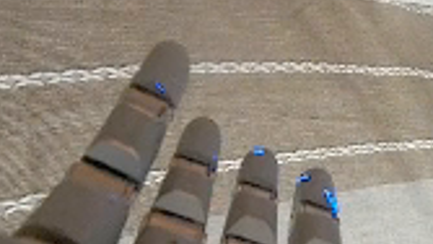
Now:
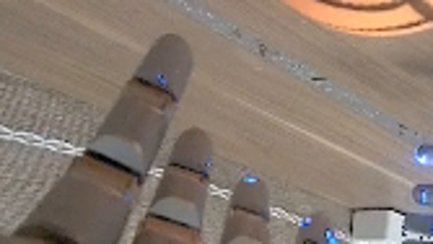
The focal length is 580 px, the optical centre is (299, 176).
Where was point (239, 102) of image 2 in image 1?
out of view
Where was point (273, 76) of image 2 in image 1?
out of view
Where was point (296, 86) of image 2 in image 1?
out of view
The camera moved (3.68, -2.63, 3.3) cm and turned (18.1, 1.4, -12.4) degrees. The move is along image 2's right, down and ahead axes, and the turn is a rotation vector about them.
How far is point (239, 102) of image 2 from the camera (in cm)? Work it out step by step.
In image 1: out of view, so can't triangulate
Depth by eye ≈ 50.4 cm
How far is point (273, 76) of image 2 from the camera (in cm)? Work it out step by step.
In image 1: out of view, so can't triangulate
Depth by eye ≈ 44.5 cm
